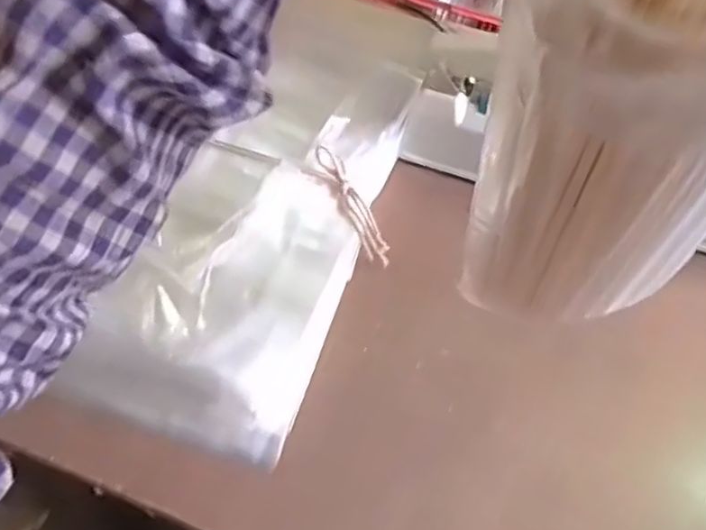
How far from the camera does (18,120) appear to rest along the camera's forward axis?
188mm

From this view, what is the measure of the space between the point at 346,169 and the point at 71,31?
0.470 m

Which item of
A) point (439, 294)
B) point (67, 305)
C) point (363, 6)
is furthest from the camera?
point (363, 6)

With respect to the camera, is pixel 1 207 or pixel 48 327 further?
pixel 48 327

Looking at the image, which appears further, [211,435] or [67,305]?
[211,435]

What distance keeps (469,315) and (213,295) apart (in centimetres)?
21.6

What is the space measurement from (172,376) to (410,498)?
0.212 metres

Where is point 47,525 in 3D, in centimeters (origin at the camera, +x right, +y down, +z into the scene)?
(-30.6, 25.9, 69.9)

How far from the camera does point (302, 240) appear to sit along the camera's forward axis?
0.552 metres

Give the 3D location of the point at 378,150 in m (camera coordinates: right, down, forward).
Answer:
(0.025, -0.114, 0.654)

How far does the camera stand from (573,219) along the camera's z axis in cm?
30.6

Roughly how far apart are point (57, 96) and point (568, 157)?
0.184m

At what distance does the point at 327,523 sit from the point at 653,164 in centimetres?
40.6

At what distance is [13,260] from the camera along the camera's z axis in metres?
0.203

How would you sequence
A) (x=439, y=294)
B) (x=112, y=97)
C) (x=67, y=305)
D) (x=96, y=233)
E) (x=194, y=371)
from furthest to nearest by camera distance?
(x=439, y=294) > (x=194, y=371) > (x=67, y=305) > (x=96, y=233) > (x=112, y=97)

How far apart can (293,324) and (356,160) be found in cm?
19.8

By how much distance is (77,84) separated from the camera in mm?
187

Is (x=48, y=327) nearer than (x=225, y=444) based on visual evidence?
Yes

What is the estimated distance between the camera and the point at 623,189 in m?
0.269

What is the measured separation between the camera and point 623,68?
0.705ft

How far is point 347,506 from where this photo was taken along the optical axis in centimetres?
55.5

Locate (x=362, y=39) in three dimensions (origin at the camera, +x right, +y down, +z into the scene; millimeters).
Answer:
(11, -258, 747)

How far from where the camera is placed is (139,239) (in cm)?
22.9
